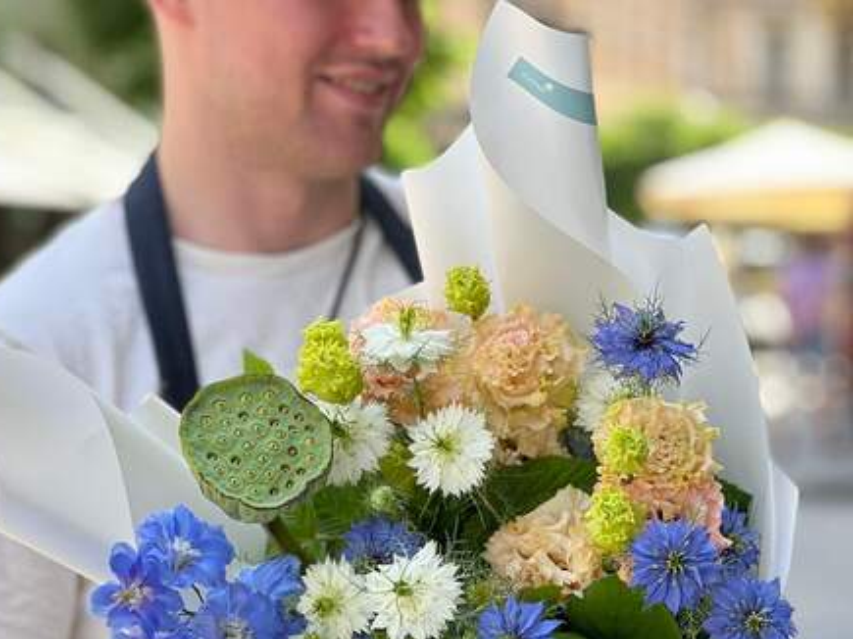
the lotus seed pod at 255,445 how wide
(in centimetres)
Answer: roughly 8.3 cm
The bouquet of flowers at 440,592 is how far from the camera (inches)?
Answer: Roughly 61.3 in from the viewpoint.
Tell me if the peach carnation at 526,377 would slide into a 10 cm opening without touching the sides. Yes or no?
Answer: yes
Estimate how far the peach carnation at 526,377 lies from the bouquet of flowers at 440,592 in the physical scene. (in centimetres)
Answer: That's roughly 14.0 cm.
